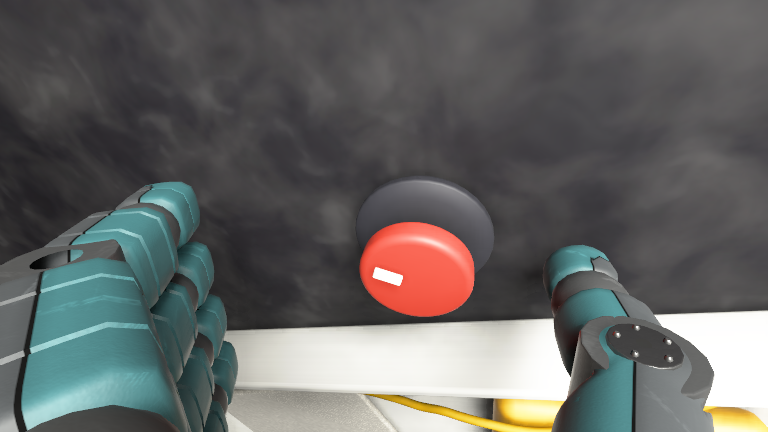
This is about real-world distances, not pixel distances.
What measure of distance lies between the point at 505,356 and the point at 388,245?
11.2 centimetres

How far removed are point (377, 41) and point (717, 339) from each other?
0.22m

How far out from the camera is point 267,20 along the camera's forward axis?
0.498 feet

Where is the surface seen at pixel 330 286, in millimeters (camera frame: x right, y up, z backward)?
(-37, -49, -251)

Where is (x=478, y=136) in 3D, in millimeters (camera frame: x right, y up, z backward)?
(43, 36, -164)

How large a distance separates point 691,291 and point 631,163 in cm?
9.1

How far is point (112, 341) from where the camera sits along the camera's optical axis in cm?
5.5

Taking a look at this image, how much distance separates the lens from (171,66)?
0.17 meters

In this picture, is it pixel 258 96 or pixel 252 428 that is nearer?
pixel 258 96

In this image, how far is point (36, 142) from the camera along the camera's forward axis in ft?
0.73

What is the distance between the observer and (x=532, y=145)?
16.1 centimetres

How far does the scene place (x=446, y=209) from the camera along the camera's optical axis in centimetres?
17.7

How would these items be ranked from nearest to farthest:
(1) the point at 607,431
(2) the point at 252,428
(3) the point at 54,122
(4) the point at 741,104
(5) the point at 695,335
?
(1) the point at 607,431 < (4) the point at 741,104 < (5) the point at 695,335 < (3) the point at 54,122 < (2) the point at 252,428

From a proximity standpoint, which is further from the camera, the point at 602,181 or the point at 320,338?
the point at 320,338

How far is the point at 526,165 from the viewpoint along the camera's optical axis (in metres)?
0.17

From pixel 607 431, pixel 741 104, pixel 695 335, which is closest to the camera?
pixel 607 431

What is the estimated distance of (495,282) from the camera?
217mm

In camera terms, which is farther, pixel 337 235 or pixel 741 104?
pixel 337 235

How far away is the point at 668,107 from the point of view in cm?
14.1

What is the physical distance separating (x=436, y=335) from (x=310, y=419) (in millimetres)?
213

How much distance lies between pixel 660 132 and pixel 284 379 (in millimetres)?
258

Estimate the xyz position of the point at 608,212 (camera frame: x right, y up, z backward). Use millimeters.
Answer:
(108, 2, -174)

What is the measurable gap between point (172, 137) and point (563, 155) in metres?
0.20
